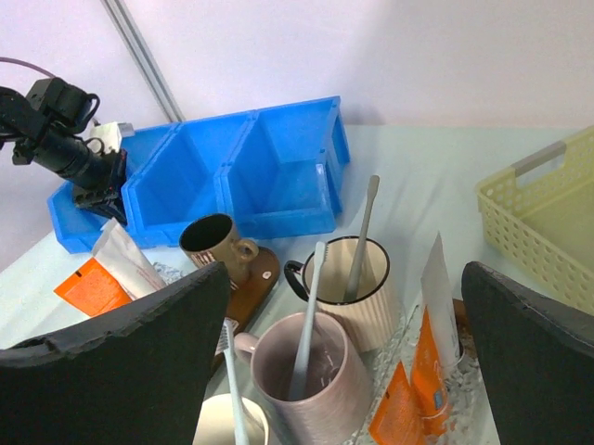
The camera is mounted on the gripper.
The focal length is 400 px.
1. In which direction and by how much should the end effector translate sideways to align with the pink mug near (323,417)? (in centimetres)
Close to 1.7 centimetres to the left.
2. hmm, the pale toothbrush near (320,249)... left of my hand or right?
Left, as far as I can tell.
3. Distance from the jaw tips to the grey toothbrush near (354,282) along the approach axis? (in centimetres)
Something like 13.5 centimetres.
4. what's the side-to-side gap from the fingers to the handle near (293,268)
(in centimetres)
5.4 centimetres to the left, approximately.
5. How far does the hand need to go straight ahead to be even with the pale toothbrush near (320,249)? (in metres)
Still 0.135 metres.
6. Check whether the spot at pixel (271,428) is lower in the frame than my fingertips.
Yes.
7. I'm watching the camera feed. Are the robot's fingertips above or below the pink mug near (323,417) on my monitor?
In the camera image, the robot's fingertips are above the pink mug near (323,417).
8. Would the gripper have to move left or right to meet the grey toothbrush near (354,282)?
Right, that's it.
